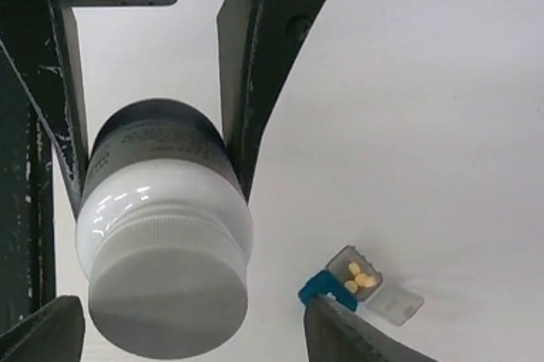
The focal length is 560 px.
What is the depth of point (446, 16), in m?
0.475
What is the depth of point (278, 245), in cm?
44.7
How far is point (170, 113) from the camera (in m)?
0.182
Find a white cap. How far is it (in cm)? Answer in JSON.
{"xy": [167, 275], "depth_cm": 13.0}
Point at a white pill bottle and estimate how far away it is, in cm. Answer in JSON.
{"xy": [164, 220], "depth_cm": 13.1}
